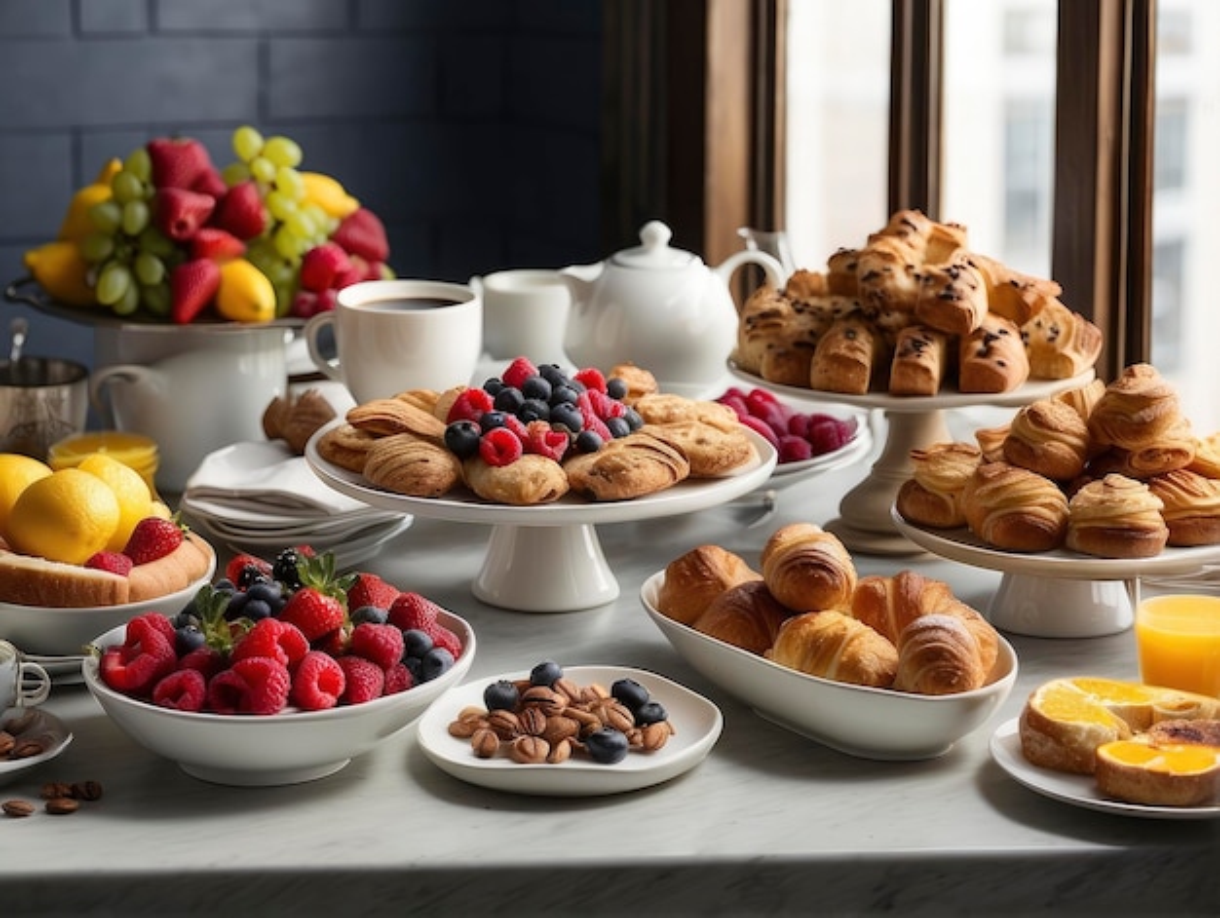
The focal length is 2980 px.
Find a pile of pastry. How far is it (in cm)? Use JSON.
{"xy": [538, 476], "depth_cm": 194.1}
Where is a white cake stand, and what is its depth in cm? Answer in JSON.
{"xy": [548, 529], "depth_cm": 206.8}
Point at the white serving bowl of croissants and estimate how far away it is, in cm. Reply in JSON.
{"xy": [837, 644], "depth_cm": 178.9}
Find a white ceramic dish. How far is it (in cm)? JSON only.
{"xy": [271, 733], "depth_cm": 169.8}
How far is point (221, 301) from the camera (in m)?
2.368
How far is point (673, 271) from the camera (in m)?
2.423
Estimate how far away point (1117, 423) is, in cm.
196.5
